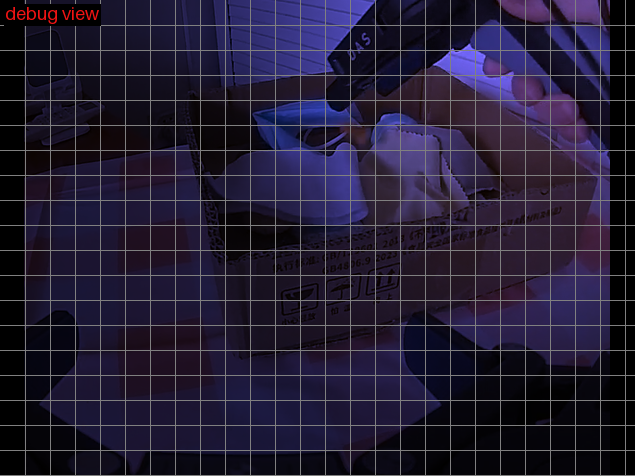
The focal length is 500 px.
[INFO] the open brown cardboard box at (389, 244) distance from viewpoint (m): 0.262
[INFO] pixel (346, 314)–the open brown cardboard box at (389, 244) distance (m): 0.051
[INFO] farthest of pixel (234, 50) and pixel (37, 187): pixel (234, 50)
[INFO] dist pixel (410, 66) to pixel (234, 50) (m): 0.820
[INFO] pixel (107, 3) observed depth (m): 0.835
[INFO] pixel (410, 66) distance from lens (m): 0.265
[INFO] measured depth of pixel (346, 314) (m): 0.286
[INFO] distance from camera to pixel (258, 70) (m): 0.961
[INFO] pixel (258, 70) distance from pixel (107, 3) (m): 0.334
